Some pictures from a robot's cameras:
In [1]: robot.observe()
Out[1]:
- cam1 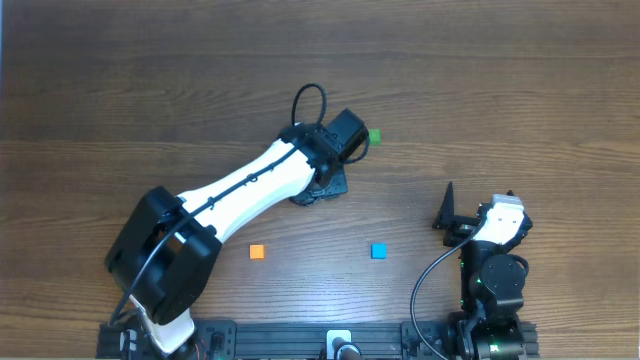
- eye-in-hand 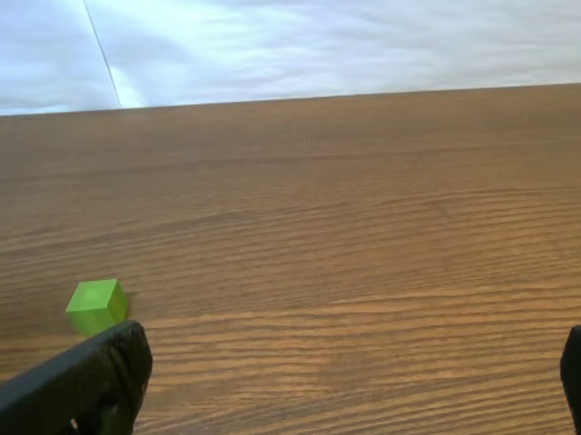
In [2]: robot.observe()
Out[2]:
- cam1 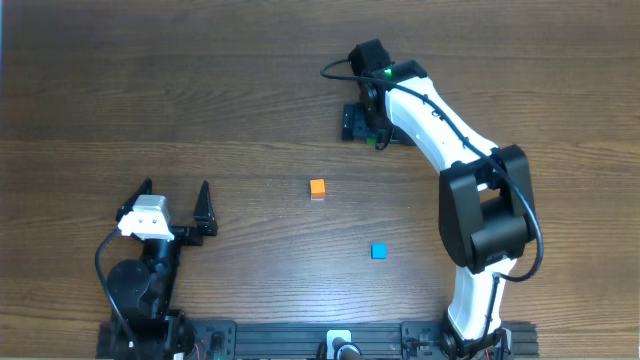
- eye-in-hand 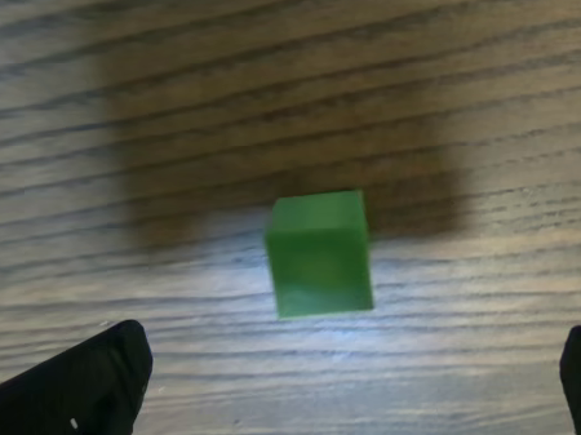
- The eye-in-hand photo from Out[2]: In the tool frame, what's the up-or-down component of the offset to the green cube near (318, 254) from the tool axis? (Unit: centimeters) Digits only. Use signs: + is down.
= -1.4
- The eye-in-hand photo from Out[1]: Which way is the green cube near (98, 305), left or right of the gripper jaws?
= left
